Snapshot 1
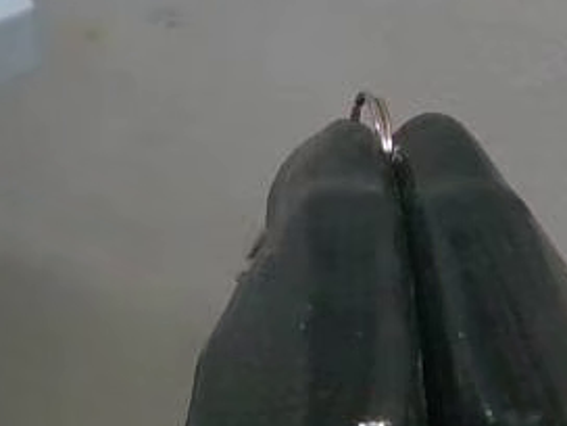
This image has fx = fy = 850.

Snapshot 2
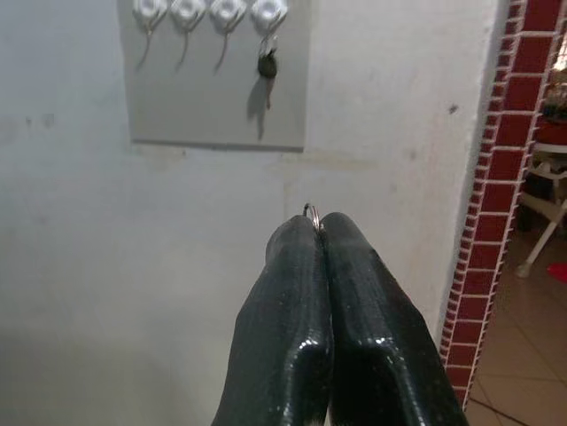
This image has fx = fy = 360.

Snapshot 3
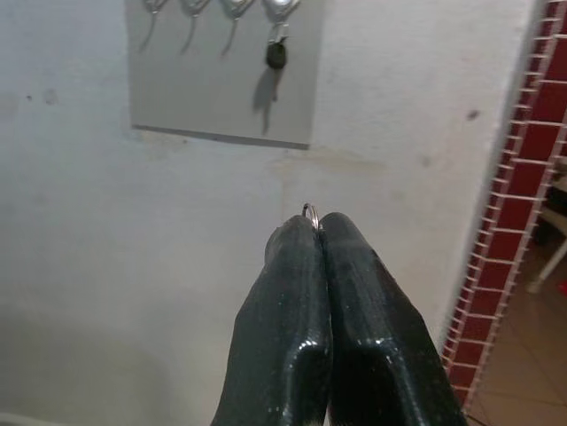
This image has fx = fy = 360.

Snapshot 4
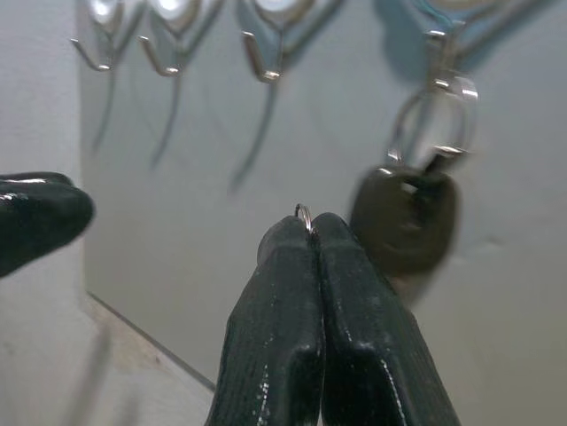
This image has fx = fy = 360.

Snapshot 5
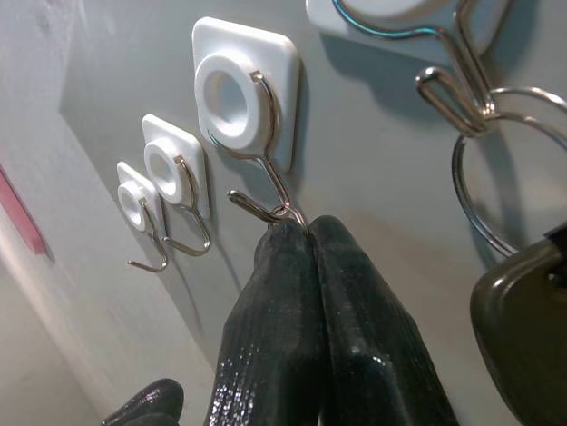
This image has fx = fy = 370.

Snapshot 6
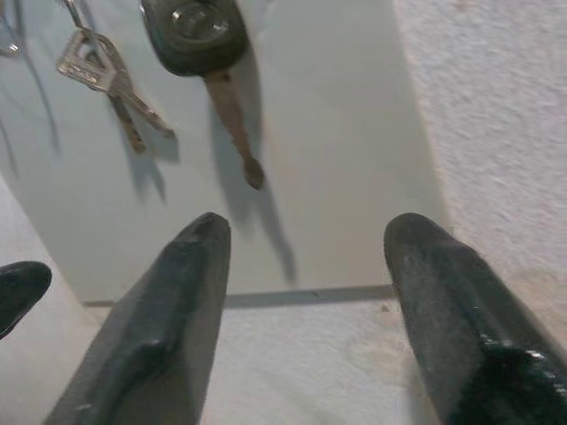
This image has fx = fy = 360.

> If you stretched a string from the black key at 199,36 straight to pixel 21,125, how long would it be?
157 mm
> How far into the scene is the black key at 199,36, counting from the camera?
114 mm
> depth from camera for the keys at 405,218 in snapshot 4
101 mm
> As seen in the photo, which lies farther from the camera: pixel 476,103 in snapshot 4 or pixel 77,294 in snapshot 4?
pixel 77,294 in snapshot 4
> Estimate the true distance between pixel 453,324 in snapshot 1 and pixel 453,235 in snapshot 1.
9 mm
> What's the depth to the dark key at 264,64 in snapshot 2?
504 mm
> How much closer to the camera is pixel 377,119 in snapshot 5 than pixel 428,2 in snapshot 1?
431 mm
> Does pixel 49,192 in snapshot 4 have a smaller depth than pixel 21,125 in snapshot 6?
yep
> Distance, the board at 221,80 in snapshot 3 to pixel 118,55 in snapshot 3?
162 mm
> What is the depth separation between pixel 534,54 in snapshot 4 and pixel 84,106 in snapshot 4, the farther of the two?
131 mm
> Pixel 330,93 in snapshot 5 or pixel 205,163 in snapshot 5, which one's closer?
pixel 330,93 in snapshot 5
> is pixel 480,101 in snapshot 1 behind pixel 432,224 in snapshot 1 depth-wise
yep
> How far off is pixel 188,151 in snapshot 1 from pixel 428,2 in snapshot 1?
230 mm
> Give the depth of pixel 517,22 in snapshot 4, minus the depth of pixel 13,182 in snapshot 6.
-155 mm
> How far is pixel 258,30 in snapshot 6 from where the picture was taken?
118 mm
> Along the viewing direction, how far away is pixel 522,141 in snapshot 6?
104 mm
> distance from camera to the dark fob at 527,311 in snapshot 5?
59 mm
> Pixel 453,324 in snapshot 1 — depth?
64 mm
